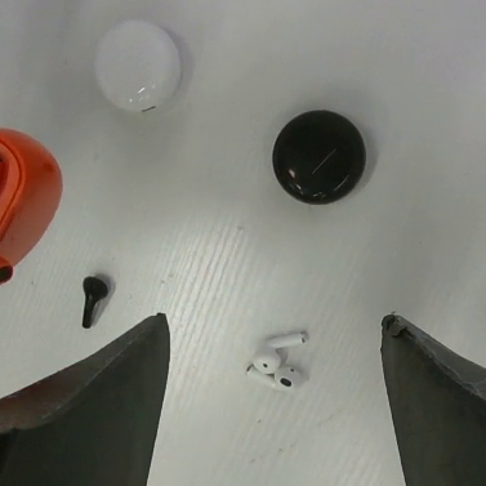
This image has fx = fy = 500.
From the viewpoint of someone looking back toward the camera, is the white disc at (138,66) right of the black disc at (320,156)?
yes
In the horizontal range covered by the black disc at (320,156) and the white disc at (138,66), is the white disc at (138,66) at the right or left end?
left
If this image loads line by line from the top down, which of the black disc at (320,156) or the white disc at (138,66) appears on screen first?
the white disc
